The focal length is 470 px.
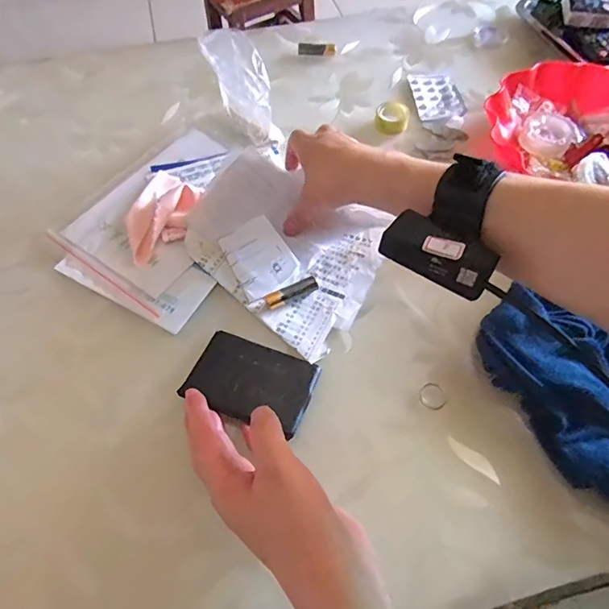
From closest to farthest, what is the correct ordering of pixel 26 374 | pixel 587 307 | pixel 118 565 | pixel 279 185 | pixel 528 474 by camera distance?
pixel 587 307, pixel 118 565, pixel 528 474, pixel 26 374, pixel 279 185

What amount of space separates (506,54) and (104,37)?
1.829 m

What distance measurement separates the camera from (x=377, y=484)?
345 mm

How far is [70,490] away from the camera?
33.0 cm

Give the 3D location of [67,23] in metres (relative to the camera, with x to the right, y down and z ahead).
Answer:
(-0.888, -1.051, 1.775)

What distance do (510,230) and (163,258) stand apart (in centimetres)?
30.0

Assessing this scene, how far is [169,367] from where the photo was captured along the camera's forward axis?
1.262ft

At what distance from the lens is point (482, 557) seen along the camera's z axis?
319 mm

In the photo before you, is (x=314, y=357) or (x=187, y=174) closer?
(x=314, y=357)

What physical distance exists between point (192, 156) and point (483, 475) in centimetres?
41.6

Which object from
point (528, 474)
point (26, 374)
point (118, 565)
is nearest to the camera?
point (118, 565)

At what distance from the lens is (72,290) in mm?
426

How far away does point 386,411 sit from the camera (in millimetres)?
368

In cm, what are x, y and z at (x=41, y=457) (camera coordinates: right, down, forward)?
(-19.1, 11.1, 34.4)

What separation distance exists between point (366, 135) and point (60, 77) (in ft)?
1.311

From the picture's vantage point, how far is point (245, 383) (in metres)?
0.376

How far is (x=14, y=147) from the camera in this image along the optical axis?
51.8cm

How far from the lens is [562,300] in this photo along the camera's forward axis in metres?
0.282

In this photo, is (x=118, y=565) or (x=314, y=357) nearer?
(x=118, y=565)

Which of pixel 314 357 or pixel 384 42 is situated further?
pixel 384 42

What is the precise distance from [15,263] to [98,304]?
96mm

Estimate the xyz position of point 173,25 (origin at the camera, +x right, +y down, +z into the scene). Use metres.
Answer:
(-0.531, -1.132, 1.924)

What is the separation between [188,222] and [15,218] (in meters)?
0.171
